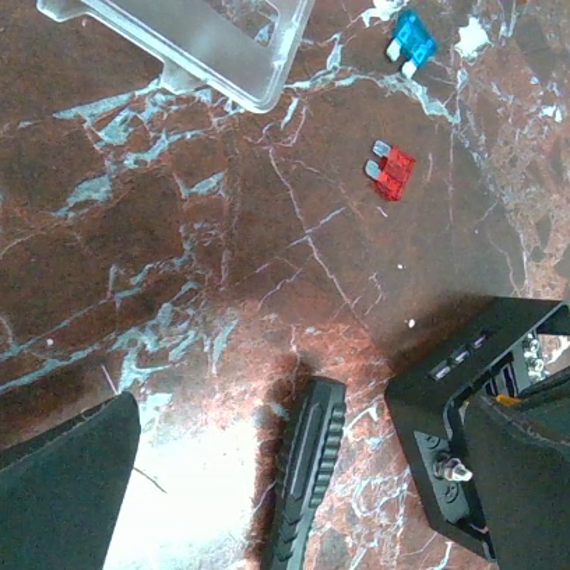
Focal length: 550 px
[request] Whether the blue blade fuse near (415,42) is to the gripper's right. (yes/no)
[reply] yes
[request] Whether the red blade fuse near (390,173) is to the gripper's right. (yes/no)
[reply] yes
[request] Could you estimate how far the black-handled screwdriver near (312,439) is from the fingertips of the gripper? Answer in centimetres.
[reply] 4.2 cm
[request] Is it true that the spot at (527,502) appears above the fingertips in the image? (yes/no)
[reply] no
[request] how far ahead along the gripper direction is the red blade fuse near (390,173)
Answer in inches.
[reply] 3.9 in
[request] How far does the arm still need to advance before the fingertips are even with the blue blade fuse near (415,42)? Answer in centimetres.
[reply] 13.7 cm
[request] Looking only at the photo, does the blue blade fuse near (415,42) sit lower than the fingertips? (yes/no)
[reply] no
